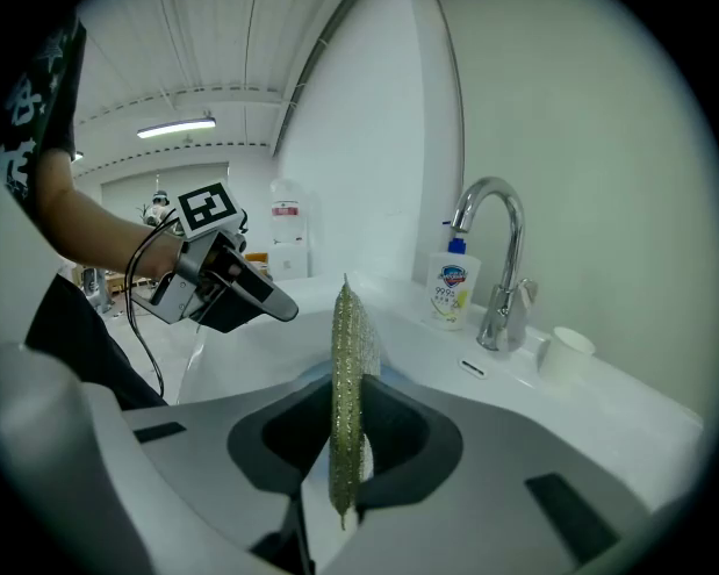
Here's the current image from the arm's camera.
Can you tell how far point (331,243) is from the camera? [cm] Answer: about 94.2 centimetres
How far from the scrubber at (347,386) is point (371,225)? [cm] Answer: about 60.1 centimetres
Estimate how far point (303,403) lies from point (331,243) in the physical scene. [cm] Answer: about 93.0 centimetres
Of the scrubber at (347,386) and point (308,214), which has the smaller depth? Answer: the scrubber at (347,386)
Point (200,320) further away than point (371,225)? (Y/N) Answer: N
